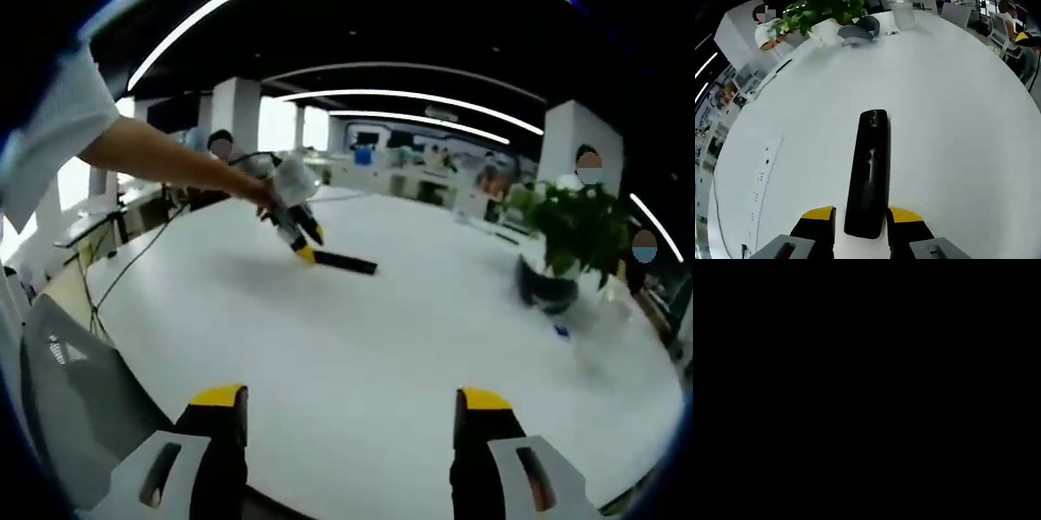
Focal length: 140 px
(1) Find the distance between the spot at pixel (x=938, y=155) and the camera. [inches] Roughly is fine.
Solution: The spot at pixel (x=938, y=155) lies at roughly 6 inches from the camera.
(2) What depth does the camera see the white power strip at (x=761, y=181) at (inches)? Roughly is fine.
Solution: The photo places the white power strip at (x=761, y=181) at a depth of 7 inches.
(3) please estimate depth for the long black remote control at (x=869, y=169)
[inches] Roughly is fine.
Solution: The long black remote control at (x=869, y=169) lies at roughly 5 inches from the camera.
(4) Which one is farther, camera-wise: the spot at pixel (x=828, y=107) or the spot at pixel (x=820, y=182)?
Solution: When the spot at pixel (x=828, y=107) and the spot at pixel (x=820, y=182) are compared by camera distance, the farther is the spot at pixel (x=828, y=107).
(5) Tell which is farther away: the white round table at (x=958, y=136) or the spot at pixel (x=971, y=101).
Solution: Of the pair the white round table at (x=958, y=136) and the spot at pixel (x=971, y=101), the one farther out is the spot at pixel (x=971, y=101).
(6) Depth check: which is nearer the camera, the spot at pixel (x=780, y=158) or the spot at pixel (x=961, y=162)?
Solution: In the depth comparison of the spot at pixel (x=780, y=158) and the spot at pixel (x=961, y=162), the closer one is the spot at pixel (x=961, y=162).
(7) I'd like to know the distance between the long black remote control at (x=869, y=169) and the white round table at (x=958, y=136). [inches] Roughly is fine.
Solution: The distance separating the long black remote control at (x=869, y=169) and the white round table at (x=958, y=136) is roughly 5 inches.
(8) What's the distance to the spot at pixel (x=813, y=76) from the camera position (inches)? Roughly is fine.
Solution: The spot at pixel (x=813, y=76) has a depth from the camera of 13 inches.
